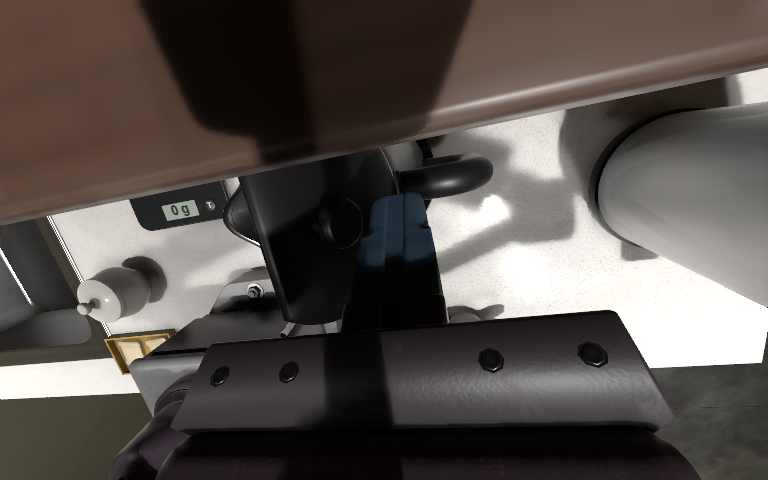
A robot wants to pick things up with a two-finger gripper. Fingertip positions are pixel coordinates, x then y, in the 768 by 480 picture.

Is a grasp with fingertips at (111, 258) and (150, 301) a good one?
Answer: No

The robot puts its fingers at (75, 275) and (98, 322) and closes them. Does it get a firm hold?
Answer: No

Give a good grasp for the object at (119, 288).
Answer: [[86, 275], [121, 322]]

